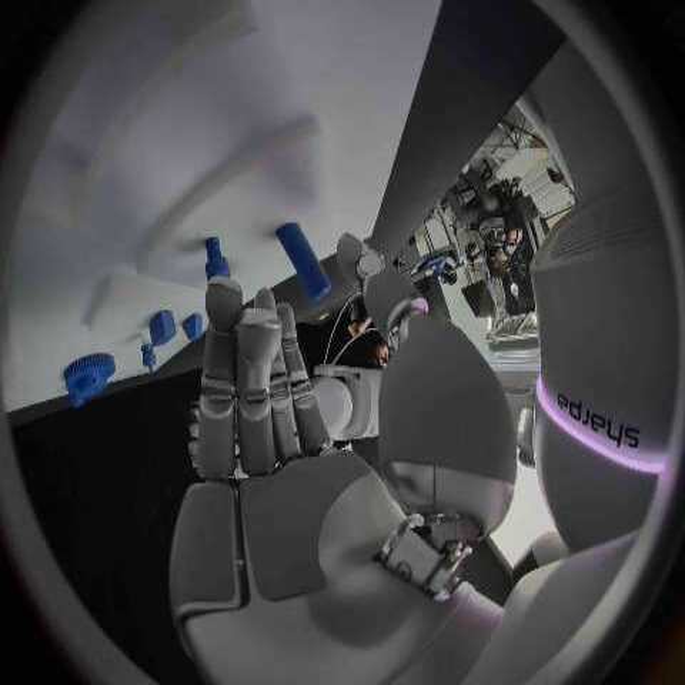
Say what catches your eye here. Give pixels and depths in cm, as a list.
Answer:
- blue peg [303,259]: 11.2 cm

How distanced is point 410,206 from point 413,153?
3.41 inches

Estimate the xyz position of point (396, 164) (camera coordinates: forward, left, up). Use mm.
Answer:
(113, -42, 102)

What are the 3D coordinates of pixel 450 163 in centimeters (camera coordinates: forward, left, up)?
(12.6, -10.0, 12.7)

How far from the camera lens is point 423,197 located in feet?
0.57

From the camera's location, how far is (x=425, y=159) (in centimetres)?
11.5

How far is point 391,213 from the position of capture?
0.611 feet

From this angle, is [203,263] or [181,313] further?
[181,313]

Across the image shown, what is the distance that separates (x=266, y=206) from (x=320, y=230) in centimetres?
6.5

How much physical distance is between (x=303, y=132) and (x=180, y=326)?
19.8cm

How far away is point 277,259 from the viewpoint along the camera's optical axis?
0.531ft

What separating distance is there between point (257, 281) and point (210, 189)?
4.92 inches

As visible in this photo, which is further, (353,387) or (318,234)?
(353,387)

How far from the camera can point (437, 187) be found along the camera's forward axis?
0.533 feet

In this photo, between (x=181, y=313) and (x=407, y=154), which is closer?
(x=407, y=154)

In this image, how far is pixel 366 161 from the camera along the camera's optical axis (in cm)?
9.7

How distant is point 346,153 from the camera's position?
3.33 inches

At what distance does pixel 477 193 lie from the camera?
153.3 centimetres
